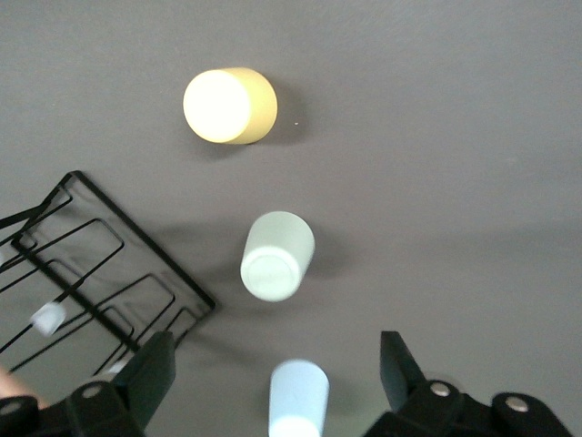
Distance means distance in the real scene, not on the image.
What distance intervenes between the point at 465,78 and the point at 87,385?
378 mm

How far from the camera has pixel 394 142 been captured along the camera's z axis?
1.193 ft

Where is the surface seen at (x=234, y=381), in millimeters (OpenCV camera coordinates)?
(-80, 218, 475)

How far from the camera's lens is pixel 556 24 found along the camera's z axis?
32.1cm

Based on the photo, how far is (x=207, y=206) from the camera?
0.400 m

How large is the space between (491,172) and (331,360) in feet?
0.964

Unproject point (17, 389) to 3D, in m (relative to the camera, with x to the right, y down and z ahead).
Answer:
(-0.216, 0.132, 0.273)

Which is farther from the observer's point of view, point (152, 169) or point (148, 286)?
point (148, 286)

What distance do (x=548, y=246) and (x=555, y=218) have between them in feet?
0.104

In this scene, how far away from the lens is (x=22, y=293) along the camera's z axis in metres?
0.454

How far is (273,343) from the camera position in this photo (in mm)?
452

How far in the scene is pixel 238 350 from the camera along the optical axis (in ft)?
1.505

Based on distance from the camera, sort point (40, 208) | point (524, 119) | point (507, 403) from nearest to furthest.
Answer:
1. point (507, 403)
2. point (524, 119)
3. point (40, 208)

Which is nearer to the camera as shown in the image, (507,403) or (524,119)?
(507,403)

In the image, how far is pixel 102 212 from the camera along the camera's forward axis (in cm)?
41.1

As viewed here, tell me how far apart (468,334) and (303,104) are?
336 mm

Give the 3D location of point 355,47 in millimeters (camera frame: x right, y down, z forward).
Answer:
(60, -166, 339)

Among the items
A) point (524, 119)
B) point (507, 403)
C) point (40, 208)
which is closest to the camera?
point (507, 403)

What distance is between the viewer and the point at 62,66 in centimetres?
36.3

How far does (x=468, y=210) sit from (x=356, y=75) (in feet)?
0.617

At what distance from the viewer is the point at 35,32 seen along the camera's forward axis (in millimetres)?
355

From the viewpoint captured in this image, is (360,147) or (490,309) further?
(490,309)

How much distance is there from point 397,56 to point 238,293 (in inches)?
12.36
